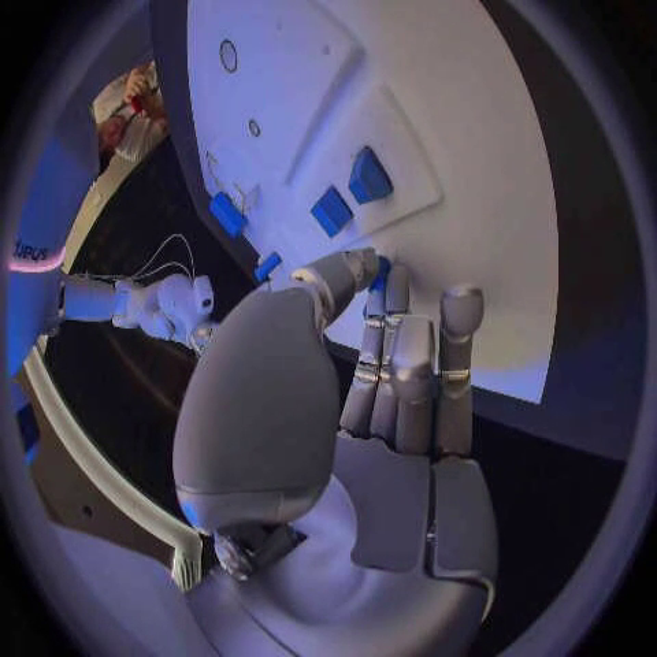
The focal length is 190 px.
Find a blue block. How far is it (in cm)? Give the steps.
Pixel: (331, 211)
Edges: (321, 197), (343, 226)
Span in pixels = sqrt((343 - 321)^2 + (226 - 197)^2) = 36 px
Real span: about 2.0 cm
Distance = focal length * real span / span in pixels = 190 * 2.0 / 36 = 10.6 cm
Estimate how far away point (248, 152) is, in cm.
12.9
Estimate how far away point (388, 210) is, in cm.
9.5
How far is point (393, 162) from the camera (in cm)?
7.3
